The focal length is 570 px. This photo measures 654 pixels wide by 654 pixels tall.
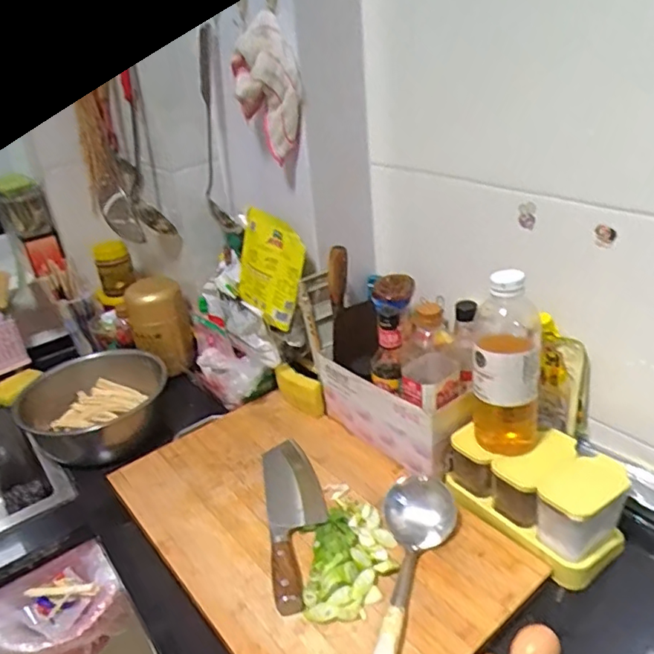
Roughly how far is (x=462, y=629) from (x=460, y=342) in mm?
361

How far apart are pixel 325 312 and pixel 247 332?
13.2 cm

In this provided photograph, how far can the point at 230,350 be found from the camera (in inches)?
39.30

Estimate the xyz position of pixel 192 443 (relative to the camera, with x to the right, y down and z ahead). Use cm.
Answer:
(-21.3, 18.3, 90.5)

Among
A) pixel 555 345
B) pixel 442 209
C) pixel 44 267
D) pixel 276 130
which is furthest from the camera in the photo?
pixel 44 267

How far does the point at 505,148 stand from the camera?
961 mm

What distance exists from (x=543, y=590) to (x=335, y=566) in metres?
0.25

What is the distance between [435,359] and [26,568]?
2.062ft

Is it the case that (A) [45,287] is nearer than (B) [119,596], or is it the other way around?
(B) [119,596]

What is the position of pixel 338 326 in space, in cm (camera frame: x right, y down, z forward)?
(1.9, -0.1, 92.5)

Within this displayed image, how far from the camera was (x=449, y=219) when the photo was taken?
3.283ft

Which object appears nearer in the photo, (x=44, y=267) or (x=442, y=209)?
(x=442, y=209)

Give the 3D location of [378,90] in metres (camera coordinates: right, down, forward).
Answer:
(0.082, -0.375, 0.909)

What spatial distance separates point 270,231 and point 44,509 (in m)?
0.55

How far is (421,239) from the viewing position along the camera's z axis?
1.00 meters

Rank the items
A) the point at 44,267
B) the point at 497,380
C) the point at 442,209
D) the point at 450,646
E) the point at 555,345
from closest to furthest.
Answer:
the point at 450,646, the point at 497,380, the point at 555,345, the point at 442,209, the point at 44,267

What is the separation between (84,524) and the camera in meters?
0.82

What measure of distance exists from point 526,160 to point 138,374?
0.77m

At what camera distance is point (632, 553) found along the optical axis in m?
0.75

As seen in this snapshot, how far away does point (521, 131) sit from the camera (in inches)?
37.18

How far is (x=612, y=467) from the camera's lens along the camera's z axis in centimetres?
69.5

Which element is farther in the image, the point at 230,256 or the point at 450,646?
the point at 230,256

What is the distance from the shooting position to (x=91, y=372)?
41.13 inches
